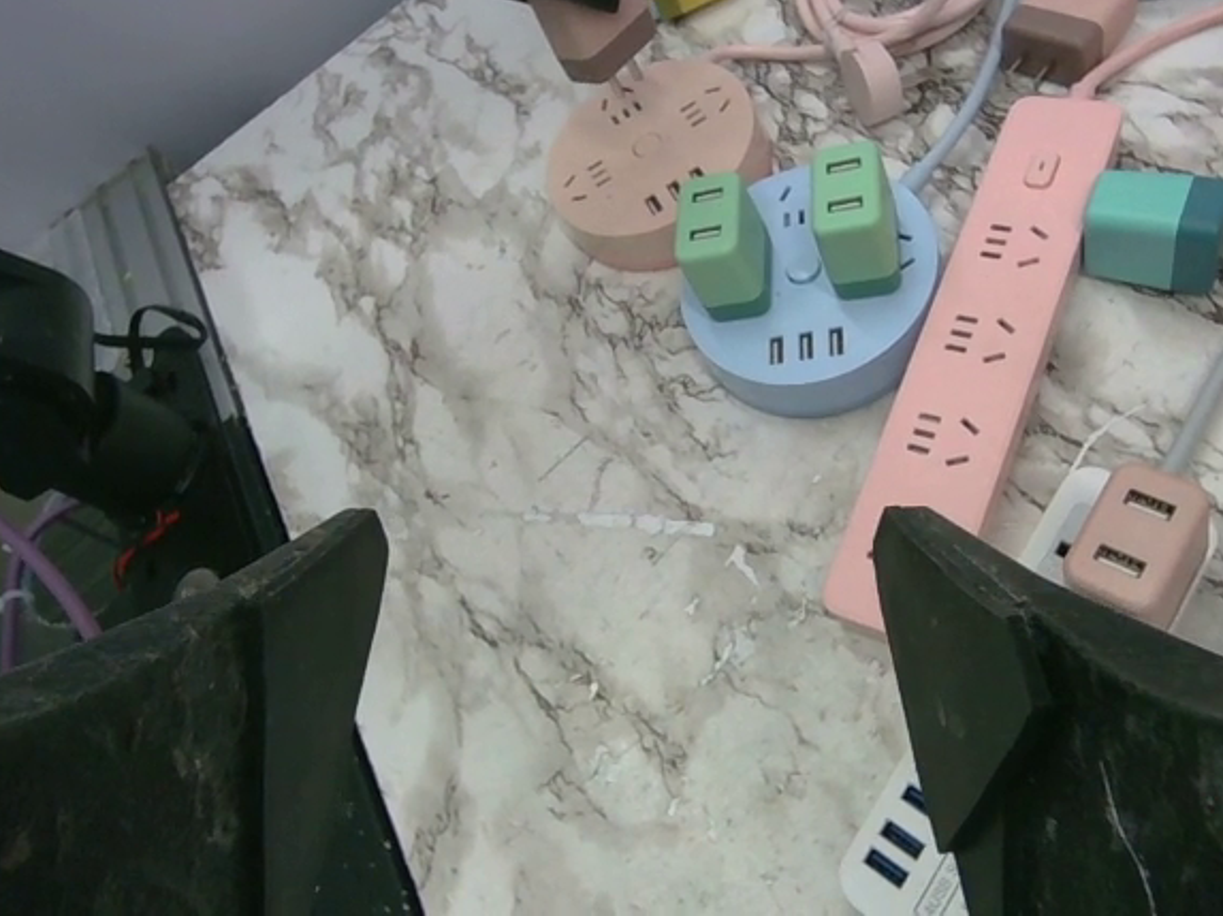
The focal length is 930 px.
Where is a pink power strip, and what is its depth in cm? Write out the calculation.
Pixel: (953, 430)
Edge pixels: (920, 340), (1036, 384)
Size in the image = √((1036 - 920)² + (384 - 340)²) = 124 px
Real size ≈ 4.4 cm
Distance = focal length × real size / size in the image = 930 × 4.4 / 124 = 33.0 cm
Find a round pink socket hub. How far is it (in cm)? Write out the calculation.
Pixel: (664, 131)
Edge pixels: (570, 237), (738, 79)
Size in the image = √((738 - 570)² + (237 - 79)²) = 231 px
Real size ≈ 11.1 cm
Distance = focal length × real size / size in the image = 930 × 11.1 / 231 = 44.7 cm
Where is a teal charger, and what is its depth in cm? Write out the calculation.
Pixel: (1162, 231)
Edge pixels: (1173, 292), (1184, 172)
Size in the image = √((1184 - 1173)² + (292 - 172)²) = 121 px
Real size ≈ 4.3 cm
Distance = focal length × real size / size in the image = 930 × 4.3 / 121 = 33.0 cm
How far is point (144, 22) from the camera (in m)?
0.610
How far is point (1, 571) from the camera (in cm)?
51.7
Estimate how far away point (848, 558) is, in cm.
32.2
